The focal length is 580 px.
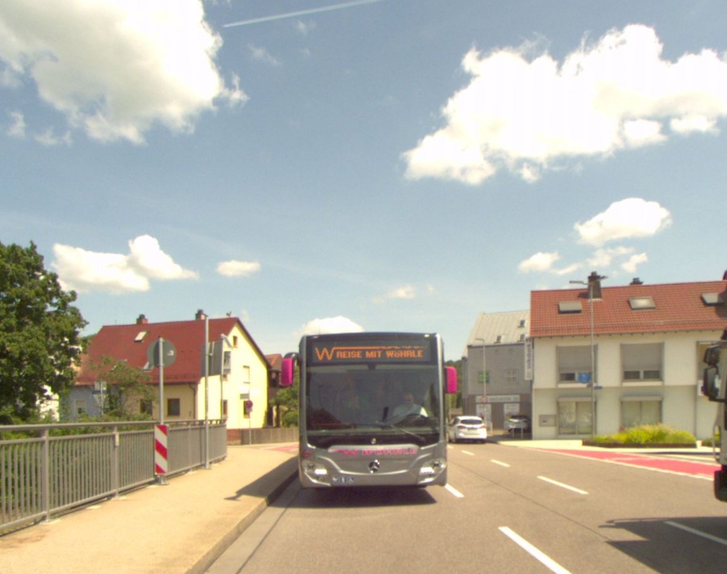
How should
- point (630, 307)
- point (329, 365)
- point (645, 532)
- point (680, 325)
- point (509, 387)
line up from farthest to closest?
point (509, 387) → point (630, 307) → point (680, 325) → point (329, 365) → point (645, 532)

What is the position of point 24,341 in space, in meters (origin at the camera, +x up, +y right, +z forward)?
(-2.78, -16.55, 28.87)

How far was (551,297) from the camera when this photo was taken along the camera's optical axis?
3706cm

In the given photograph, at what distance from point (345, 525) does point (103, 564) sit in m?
3.60

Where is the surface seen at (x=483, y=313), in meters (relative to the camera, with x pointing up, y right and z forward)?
(-3.03, 12.70, 61.86)

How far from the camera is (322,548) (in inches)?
267

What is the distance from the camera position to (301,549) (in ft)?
22.3

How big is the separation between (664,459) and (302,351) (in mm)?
15112

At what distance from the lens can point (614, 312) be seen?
33.9 meters

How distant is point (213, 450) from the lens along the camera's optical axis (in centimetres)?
1600

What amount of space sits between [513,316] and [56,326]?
140 feet

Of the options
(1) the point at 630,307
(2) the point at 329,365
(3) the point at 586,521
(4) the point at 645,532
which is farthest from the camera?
(1) the point at 630,307

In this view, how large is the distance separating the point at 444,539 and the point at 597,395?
27926mm

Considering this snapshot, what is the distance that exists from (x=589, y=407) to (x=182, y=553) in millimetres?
30592

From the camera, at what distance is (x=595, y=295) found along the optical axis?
1418 inches

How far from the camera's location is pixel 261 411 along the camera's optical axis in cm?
4581

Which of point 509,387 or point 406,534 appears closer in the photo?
point 406,534

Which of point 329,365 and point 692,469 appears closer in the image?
point 329,365

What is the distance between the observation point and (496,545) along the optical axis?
6669 millimetres

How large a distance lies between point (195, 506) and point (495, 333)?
51431 mm

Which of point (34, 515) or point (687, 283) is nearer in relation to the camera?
point (34, 515)

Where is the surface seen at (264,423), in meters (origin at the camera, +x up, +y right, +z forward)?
(-11.05, -8.02, 45.93)

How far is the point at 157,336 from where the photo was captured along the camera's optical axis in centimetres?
4471
